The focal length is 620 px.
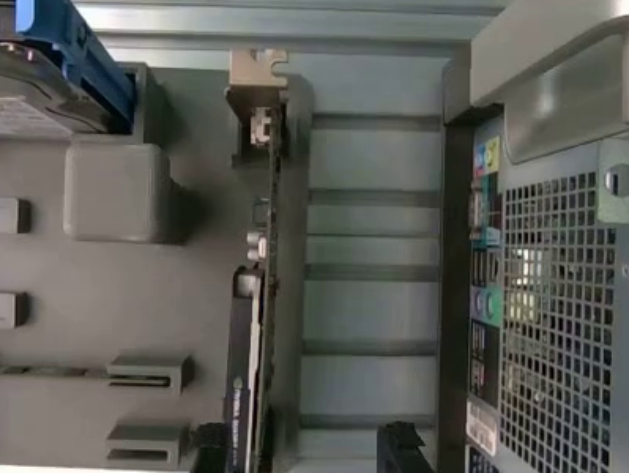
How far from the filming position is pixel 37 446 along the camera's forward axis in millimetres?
306

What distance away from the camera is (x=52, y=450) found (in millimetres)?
307

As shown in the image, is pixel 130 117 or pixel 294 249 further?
pixel 294 249

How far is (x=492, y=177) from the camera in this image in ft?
0.96

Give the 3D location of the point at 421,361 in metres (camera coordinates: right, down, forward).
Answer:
(0.056, 0.067, 0.331)

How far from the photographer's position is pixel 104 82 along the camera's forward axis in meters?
0.23

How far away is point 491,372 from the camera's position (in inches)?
11.30

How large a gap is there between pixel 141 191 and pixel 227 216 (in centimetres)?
14.2

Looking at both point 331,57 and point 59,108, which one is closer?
point 59,108

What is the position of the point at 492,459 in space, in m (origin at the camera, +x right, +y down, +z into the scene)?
(0.080, 0.101, 0.282)

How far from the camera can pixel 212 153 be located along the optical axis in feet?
1.04

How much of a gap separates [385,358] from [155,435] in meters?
0.12

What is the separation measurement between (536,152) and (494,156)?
43 millimetres

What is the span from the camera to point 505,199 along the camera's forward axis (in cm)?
27.8

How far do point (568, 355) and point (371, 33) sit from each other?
19.4 centimetres

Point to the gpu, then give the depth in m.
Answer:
(256, 278), 0.245 m

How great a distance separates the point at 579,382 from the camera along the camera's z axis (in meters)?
0.21

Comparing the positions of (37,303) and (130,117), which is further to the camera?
(37,303)
